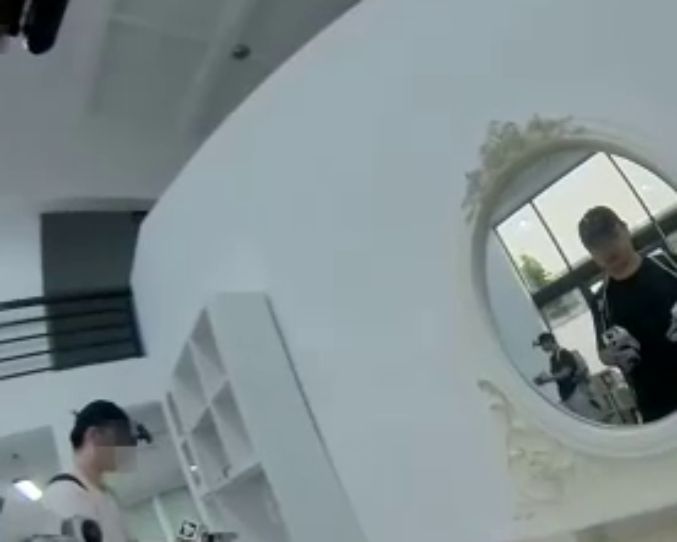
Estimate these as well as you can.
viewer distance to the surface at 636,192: 55.9 centimeters
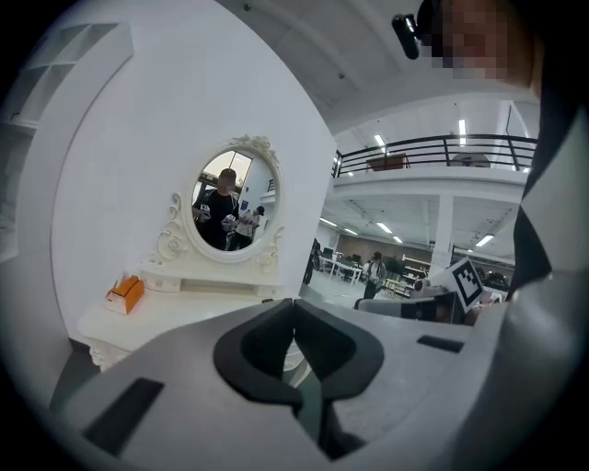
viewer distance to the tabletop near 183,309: 41.6 centimeters
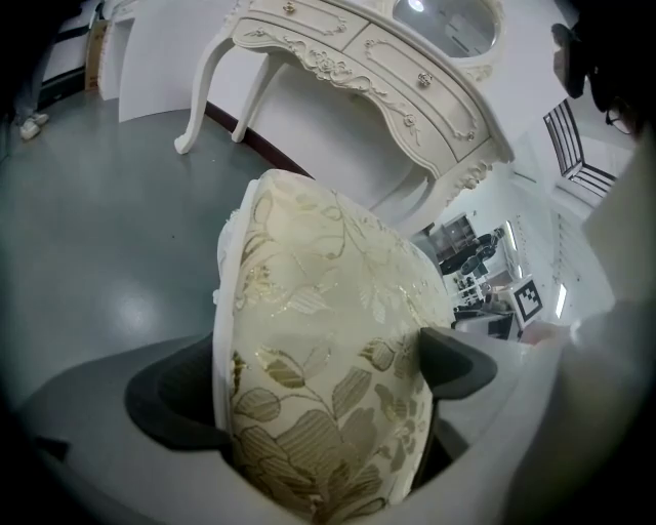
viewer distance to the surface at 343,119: 62.4 centimeters
